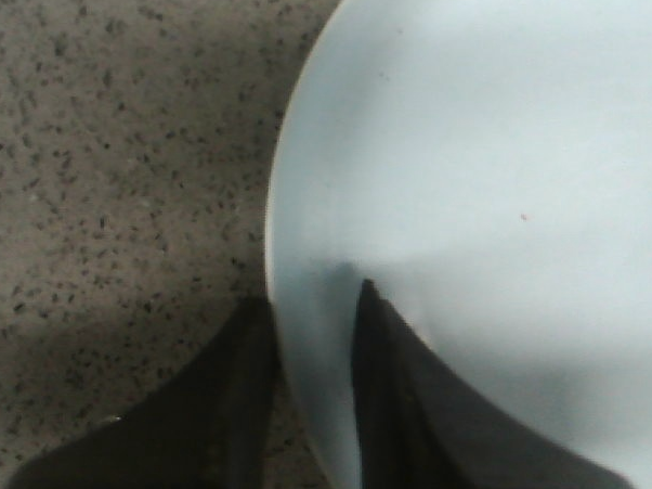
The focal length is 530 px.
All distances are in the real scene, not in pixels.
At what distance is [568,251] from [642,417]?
45 mm

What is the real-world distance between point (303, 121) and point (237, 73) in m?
0.021

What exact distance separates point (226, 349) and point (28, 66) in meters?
0.088

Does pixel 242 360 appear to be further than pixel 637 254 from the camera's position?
No

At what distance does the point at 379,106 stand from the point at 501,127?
3.2 cm

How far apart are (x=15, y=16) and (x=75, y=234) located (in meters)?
0.056

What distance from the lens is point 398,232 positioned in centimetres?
13.4

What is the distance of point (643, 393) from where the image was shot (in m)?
0.137

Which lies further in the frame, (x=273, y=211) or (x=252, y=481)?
(x=273, y=211)

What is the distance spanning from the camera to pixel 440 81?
0.134m

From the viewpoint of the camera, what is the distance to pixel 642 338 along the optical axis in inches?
5.39

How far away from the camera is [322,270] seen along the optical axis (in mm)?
131

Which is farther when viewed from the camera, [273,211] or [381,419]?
[273,211]

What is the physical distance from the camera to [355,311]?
13.2 centimetres

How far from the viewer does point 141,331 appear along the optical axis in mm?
128

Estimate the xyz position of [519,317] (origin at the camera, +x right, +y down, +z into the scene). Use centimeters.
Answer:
(4.9, 1.8, 13.6)

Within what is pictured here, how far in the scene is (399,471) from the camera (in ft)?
0.283

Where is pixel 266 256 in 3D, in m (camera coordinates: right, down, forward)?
(-0.014, 0.003, 0.128)

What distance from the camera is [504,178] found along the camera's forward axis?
136 millimetres

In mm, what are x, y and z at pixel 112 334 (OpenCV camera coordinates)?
(-51, 21, 127)

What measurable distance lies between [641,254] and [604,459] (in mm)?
52
